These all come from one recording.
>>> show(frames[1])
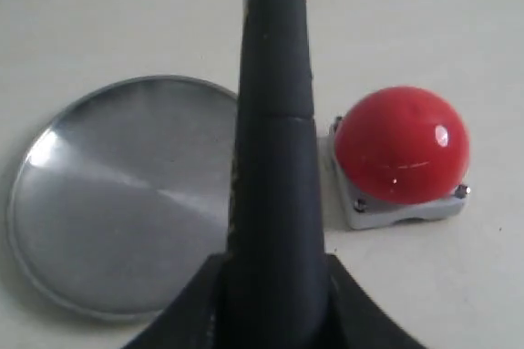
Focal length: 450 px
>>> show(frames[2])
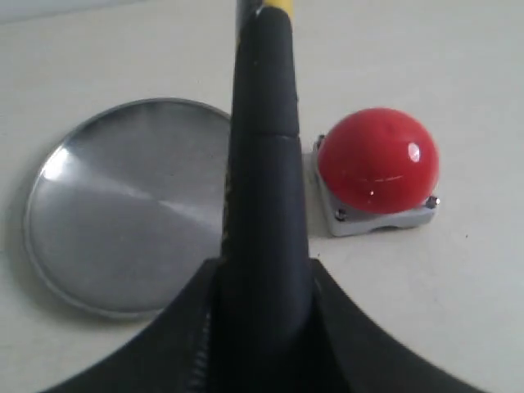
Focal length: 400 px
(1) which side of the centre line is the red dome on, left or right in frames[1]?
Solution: right
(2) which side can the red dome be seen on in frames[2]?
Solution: right
